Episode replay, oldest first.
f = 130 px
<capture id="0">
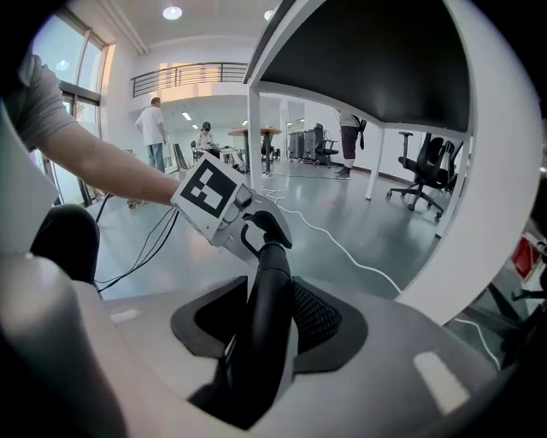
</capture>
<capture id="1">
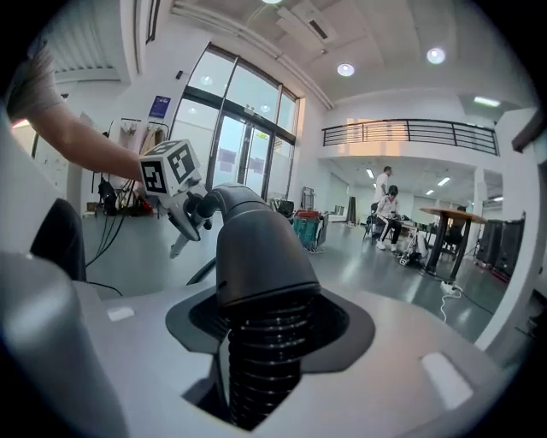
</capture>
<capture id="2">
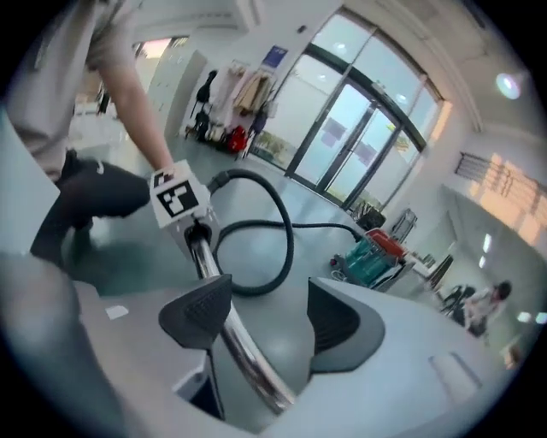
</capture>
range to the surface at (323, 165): 102.5 inches
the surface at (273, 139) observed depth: 97.4 inches
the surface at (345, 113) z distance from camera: 79.6 inches
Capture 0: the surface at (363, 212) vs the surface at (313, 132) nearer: the surface at (363, 212)
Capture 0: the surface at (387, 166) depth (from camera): 96.9 inches
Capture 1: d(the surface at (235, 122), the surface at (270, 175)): 71.1 inches
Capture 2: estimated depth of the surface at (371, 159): 93.2 inches
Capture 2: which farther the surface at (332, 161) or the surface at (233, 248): the surface at (332, 161)
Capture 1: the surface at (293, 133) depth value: 163.5 inches
